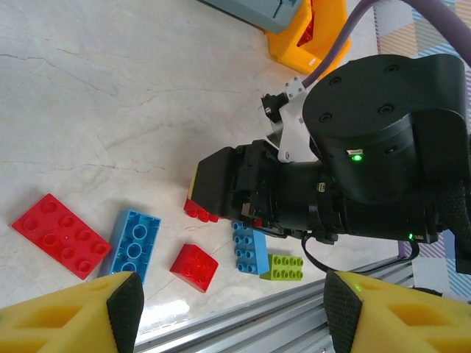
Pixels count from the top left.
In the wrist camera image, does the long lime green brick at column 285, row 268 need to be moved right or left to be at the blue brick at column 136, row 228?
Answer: Left.
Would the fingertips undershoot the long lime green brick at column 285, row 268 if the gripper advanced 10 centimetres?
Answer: Yes.
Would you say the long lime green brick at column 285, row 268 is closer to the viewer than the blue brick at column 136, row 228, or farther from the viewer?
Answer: Farther.
